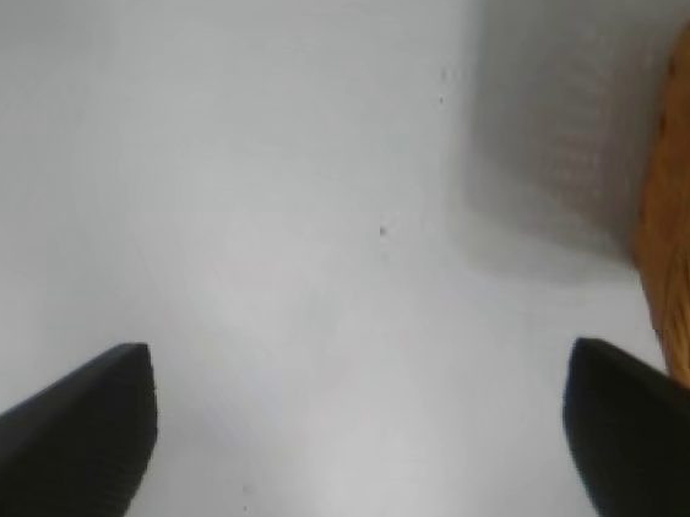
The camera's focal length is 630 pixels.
<question>What's the z-distance of the spot at pixel (652, 333) from the camera (mm)? No need to be exact.</question>
<answer>333 mm</answer>
<question>What's the z-distance of the spot at pixel (593, 455) from the camera (mm)? No need to be exact.</question>
<answer>112 mm</answer>
<question>What's the z-distance of the spot at pixel (243, 131) from the camera (mm)? No need to be exact.</question>
<answer>287 mm</answer>
<question>What's the z-distance of the spot at pixel (367, 60) from the camera (mm)? No need to be exact.</question>
<answer>282 mm</answer>
<question>What's the z-distance of the spot at pixel (468, 37) from the camera (mm)? No need to be exact.</question>
<answer>283 mm</answer>
